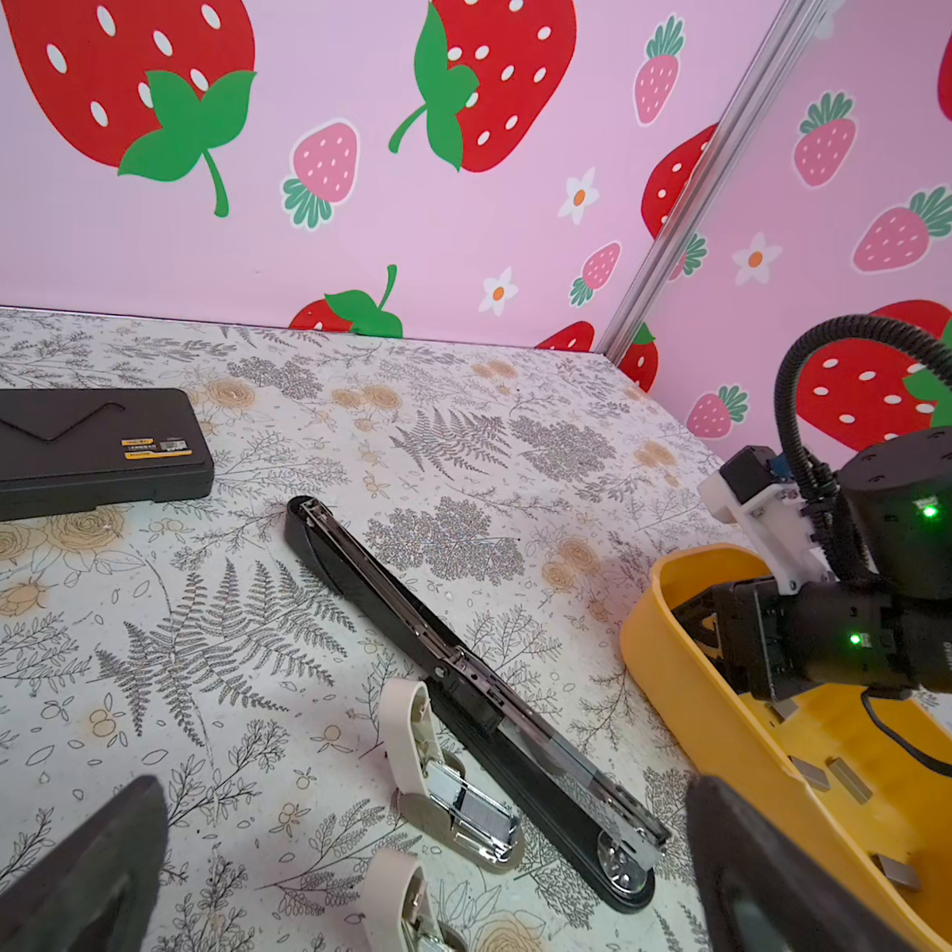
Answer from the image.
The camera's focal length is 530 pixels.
[request] which way to nudge the arm for the long stapler at (475, 708), left or right
Reply in plain English.
[reply] I'd say right.
[request] Report fingertip-to-small white staplers at (450, 784) range. In inches, please. Reply in plain English.
[reply] My estimate: 7.5 inches.
[request] What's the approach-axis offset to the long stapler at (475, 708) from the fingertips? In inches, please. Reply in plain English.
[reply] About 6.2 inches.
[request] Estimate the straight-line distance from the gripper tips to the tray at (680, 685). In inches, please. Reply in plain English.
[reply] It's 11.7 inches.
